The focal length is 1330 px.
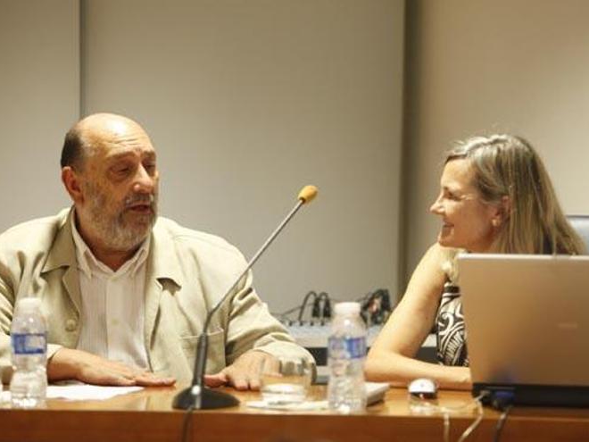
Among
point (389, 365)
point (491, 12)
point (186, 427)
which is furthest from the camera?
point (491, 12)

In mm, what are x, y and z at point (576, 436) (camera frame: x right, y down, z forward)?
(499, 380, 2335)

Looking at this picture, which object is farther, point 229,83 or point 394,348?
point 229,83

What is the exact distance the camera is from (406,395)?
2.70 meters

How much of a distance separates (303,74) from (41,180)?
1.06 meters

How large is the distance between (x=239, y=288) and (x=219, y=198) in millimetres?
1689

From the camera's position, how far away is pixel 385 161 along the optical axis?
16.8 ft

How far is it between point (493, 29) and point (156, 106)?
129cm

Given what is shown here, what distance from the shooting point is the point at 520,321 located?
2456 millimetres

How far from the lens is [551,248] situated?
312 cm

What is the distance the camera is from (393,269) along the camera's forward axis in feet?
16.8

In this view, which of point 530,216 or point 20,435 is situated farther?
point 530,216

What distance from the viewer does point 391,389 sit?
2.80 m

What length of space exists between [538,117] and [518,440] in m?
2.16

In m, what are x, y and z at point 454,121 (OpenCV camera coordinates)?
(0.59, -0.37, 4.89)

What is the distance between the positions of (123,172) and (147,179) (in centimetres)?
6

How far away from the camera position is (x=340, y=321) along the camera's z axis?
2.55 m

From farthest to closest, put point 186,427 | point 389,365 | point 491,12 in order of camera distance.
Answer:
point 491,12
point 389,365
point 186,427

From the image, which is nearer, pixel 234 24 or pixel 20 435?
pixel 20 435

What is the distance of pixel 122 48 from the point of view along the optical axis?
498 centimetres

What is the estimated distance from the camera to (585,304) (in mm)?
2391

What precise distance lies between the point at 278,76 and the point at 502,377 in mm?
2696

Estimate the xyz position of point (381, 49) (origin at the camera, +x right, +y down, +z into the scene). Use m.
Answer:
(0.33, -0.66, 5.09)
